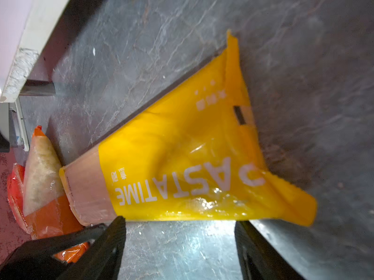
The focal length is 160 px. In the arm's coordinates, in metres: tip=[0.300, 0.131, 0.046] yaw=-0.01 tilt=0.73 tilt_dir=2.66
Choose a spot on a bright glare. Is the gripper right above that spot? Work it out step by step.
Bright glare: pixel (221, 230)
Spot straight below the gripper: (183, 218)
Offset right in the picture ≈ 0.014 m
Offset up in the picture ≈ -0.018 m
Picture right, in the arm's axes = (cos(yaw), sin(yaw)) = (cos(-0.01), sin(-0.01)) = (1.000, -0.010)
Picture up, in the arm's axes = (-sin(yaw), cos(yaw)) = (0.010, 1.000)
Move = offset right × picture right + offset up × picture up = 0.014 × (1.000, -0.010) + (-0.018) × (0.010, 1.000) = (0.014, -0.018) m
Target = tip + move = (0.300, 0.131) + (0.014, -0.018) = (0.314, 0.113) m
Distance to move = √(0.014² + (-0.018)²) = 0.023 m
Lined up (within 0.02 m)? 0.023 ≥ 0.02, so no
